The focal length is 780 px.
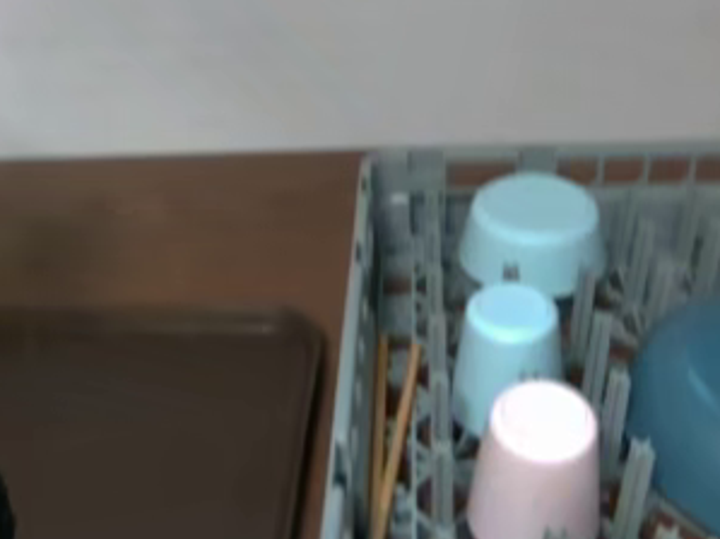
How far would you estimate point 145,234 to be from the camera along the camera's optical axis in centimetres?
77.2

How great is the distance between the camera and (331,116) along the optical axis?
866 mm

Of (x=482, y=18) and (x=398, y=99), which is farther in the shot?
(x=398, y=99)

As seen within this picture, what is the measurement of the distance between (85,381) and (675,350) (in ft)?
1.402

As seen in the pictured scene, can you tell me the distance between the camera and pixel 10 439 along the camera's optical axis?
0.566 metres

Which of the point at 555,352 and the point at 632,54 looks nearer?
the point at 555,352

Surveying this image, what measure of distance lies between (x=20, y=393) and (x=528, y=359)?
0.385 m

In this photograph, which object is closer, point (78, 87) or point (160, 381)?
point (160, 381)

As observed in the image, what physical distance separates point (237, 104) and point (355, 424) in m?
0.506

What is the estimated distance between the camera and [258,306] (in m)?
0.673

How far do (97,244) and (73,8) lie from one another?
25.8cm

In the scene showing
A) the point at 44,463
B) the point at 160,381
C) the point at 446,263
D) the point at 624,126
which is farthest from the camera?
the point at 624,126

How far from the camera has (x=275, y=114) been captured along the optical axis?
86.9 centimetres

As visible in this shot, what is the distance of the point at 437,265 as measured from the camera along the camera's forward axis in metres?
0.598

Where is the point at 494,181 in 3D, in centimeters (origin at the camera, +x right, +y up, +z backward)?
(10.9, 7.1, -62.8)

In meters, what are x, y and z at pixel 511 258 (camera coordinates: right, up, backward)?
(0.111, 0.008, -0.573)

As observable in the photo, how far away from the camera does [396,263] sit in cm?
68.9

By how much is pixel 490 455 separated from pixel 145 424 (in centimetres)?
26.6

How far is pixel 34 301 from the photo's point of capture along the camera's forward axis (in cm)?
69.6

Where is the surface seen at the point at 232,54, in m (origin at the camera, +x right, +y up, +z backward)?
(-0.136, 0.232, -0.830)

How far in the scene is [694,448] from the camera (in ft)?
1.425

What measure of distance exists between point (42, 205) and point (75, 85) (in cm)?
14.2

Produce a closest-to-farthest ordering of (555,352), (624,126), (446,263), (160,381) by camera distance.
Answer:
(555,352) < (160,381) < (446,263) < (624,126)
